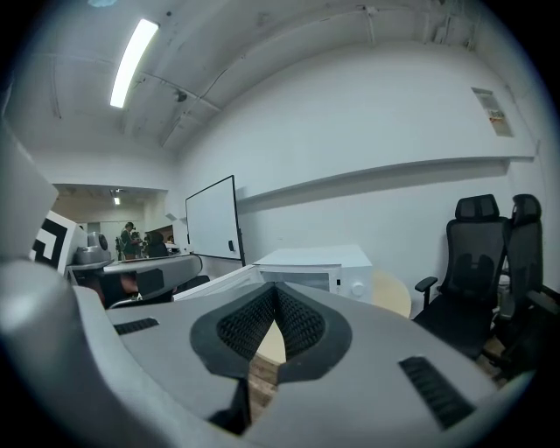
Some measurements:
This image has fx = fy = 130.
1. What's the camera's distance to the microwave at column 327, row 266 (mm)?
412 mm
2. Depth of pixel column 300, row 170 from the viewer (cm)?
110.5 cm
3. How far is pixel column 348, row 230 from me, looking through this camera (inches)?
41.5 in
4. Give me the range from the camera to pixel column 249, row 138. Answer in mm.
1381 mm
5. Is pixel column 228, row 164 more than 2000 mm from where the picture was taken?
no
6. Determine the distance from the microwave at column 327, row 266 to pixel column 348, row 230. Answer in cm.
78.1 cm
